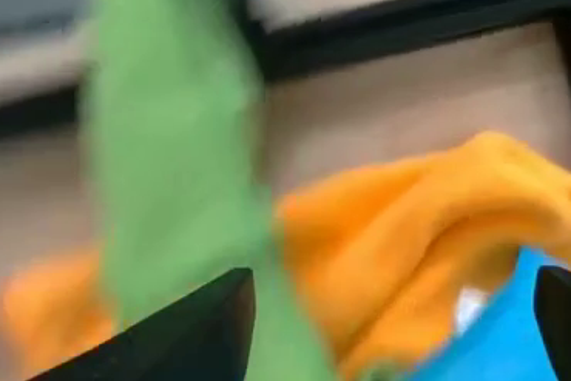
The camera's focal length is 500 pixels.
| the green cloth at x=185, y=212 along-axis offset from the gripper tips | 3 in |
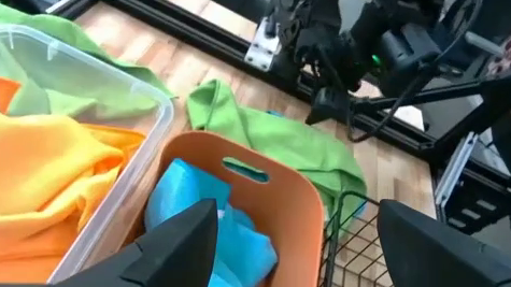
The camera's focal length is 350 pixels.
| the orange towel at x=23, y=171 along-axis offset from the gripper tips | 6 in |
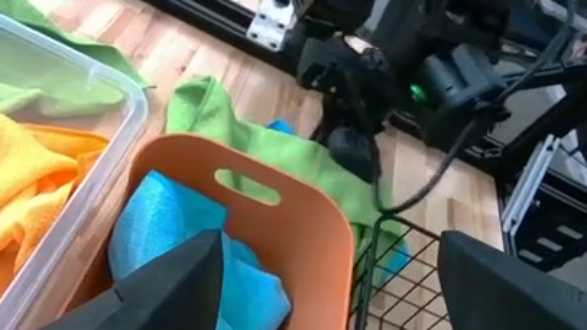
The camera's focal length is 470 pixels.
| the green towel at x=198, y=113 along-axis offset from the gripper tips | 16 in |
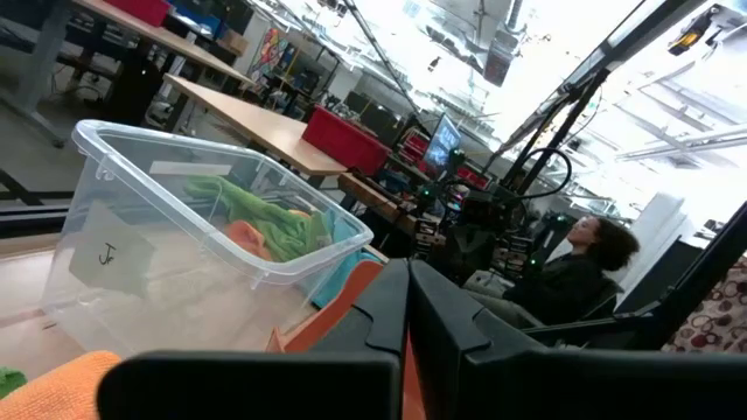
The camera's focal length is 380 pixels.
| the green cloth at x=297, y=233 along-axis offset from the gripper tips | 12 in |
